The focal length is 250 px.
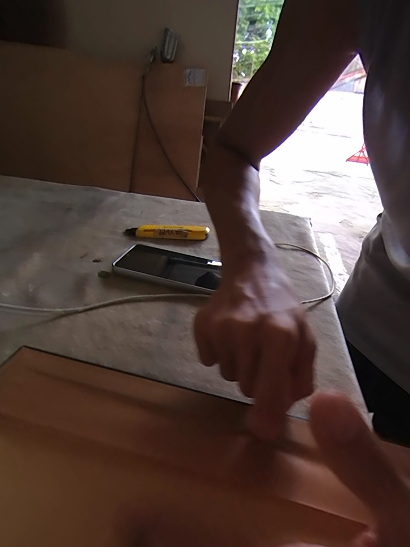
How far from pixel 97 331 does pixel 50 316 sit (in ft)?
0.187

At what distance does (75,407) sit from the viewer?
17.5 centimetres

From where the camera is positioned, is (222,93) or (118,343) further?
(222,93)

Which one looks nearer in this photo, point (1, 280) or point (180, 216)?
point (1, 280)

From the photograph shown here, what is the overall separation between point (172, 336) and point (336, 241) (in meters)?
2.470

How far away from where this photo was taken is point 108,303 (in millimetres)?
295

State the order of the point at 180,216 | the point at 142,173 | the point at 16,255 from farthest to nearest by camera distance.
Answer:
1. the point at 142,173
2. the point at 180,216
3. the point at 16,255

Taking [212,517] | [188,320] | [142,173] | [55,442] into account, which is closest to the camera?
[212,517]

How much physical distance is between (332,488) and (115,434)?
0.436 ft

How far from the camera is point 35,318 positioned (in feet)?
0.866

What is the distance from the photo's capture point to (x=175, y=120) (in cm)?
128.0

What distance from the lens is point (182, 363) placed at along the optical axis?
23.3 centimetres

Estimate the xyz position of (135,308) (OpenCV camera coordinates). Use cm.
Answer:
(-8.0, 4.0, 29.4)

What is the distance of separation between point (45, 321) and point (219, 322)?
0.201 meters

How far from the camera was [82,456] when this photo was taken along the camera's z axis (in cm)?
15.4

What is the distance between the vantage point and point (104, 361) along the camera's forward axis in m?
0.227

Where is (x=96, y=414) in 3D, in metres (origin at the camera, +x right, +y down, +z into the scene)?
(-0.074, 0.096, 0.173)

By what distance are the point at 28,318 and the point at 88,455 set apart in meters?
0.168

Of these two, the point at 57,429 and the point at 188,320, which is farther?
the point at 188,320

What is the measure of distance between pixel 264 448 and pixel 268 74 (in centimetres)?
33.3

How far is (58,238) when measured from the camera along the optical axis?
417mm

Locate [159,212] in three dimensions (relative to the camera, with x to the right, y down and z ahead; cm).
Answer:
(-9.8, -12.9, 54.3)

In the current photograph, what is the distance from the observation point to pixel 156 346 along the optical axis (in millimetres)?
248
